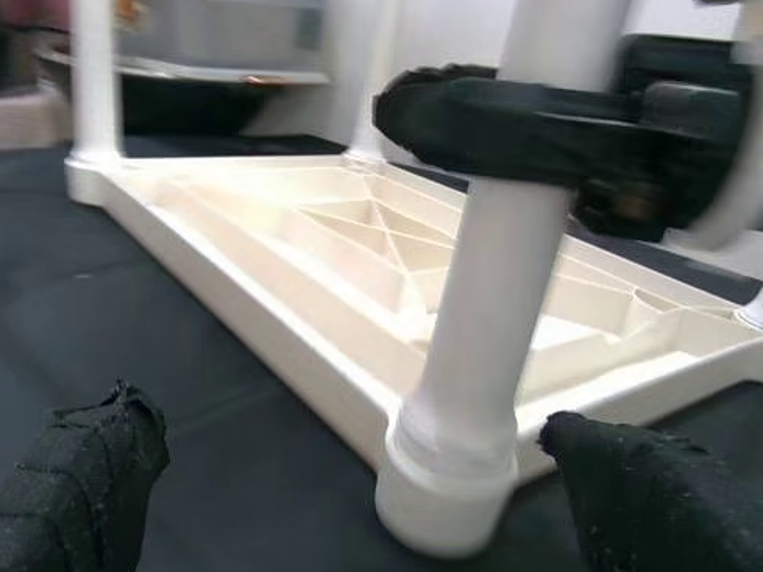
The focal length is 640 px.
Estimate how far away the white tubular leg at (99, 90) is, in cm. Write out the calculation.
Physical size ≈ 3.4 cm
Edge pixels: (72, 90), (116, 90)
Apparent size = 116 − 72 = 44 px
Depth = focal length × physical size / apparent size = 640 × 3.4 / 44 = 49.5 cm
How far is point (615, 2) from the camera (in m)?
0.145
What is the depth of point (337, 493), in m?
0.256
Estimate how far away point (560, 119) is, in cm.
14.9
